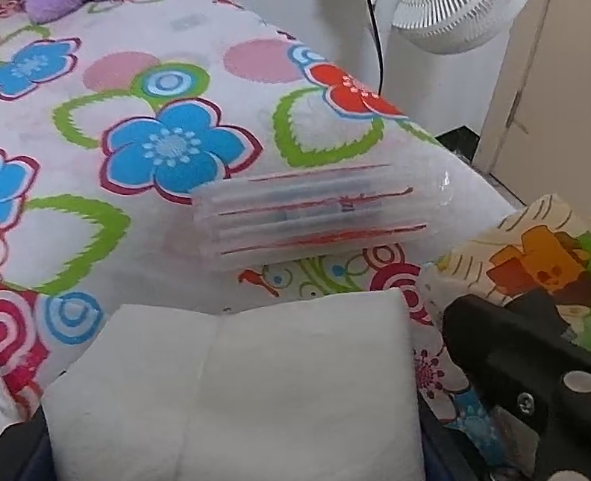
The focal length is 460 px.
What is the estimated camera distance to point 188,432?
0.266 feet

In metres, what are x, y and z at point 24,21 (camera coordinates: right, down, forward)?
(-0.256, -0.220, 0.354)

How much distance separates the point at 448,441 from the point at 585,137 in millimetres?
1162

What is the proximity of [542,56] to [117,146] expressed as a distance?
1.103 metres

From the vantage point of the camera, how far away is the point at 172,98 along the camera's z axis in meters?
0.254

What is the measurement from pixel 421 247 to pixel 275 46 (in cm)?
18.6

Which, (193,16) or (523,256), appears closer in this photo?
(523,256)

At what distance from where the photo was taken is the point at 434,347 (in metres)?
0.163

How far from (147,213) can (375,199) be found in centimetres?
9.9

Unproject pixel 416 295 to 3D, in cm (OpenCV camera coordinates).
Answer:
(4.8, 2.1, 17.6)

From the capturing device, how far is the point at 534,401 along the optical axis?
0.077 m

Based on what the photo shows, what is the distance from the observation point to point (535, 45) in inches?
37.81

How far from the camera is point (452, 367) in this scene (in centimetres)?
15.8

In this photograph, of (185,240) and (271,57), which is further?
(271,57)

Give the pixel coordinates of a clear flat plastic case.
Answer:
(318, 214)

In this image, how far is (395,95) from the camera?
998mm

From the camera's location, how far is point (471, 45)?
555mm

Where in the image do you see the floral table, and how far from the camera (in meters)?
[49, 154], 0.222 meters

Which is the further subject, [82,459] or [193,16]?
[193,16]
